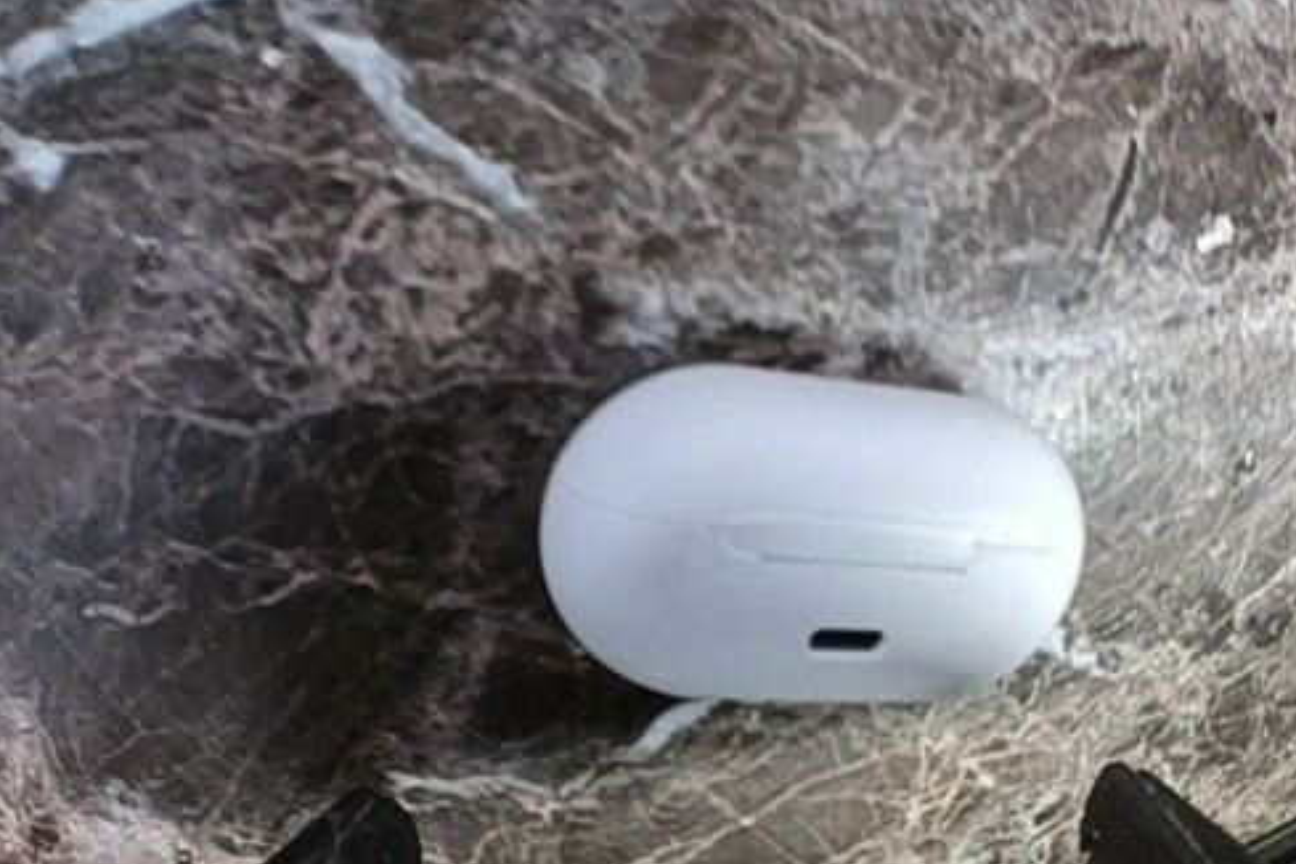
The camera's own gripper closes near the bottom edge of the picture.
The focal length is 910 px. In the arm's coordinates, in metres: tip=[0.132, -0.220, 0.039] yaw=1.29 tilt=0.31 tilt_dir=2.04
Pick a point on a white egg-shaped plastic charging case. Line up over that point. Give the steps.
White egg-shaped plastic charging case: pixel (783, 539)
Spot straight below the gripper: (703, 699)
Gap right in the image: about 0.006 m
Gap up in the image: about 0.035 m
Image right, in the arm's axes = (cos(yaw), sin(yaw)) = (cos(1.29), sin(1.29)) = (0.277, 0.961)
Image up, in the arm's axes = (-sin(yaw), cos(yaw)) = (-0.961, 0.277)
Move = gap right * image right + gap up * image up = 0.006 * (0.277, 0.961) + 0.035 * (-0.961, 0.277) = (-0.032, 0.015) m
Target = tip + move = (0.132, -0.220) + (-0.032, 0.015) = (0.100, -0.205) m
Distance to move = sqrt((-0.032)^2 + 0.015^2) = 0.035 m
Already lined up (within 0.02 m)? 0.035 >= 0.02, so no
